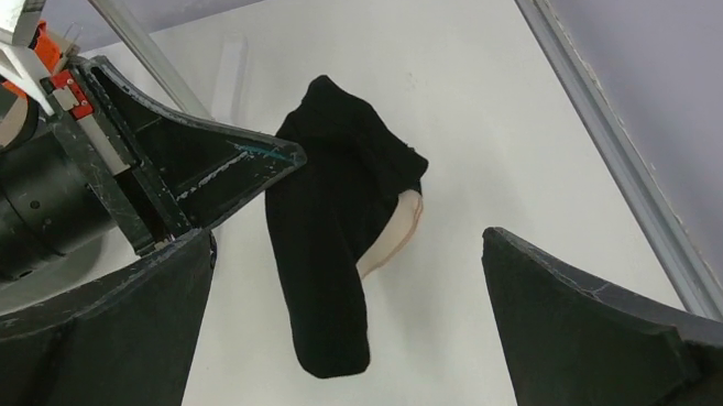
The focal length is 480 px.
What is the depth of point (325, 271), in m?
0.289
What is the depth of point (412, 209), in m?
0.320
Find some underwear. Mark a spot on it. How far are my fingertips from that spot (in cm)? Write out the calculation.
Where the fingertips would meet: pixel (344, 236), depth ~ 15.0 cm
Underwear: pixel (331, 227), depth ~ 28.8 cm
Ahead = object depth - fingertip depth = 28.8 - 15.0 = 13.8 cm
Right of the fingertips ~ -0.9 cm
Down from the fingertips ~ 1.0 cm
Total distance = sqrt(ahead**2 + right**2 + down**2) = sqrt(13.8**2 + (-0.9)**2 + 1.0**2) = 13.9 cm
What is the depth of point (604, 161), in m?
0.517
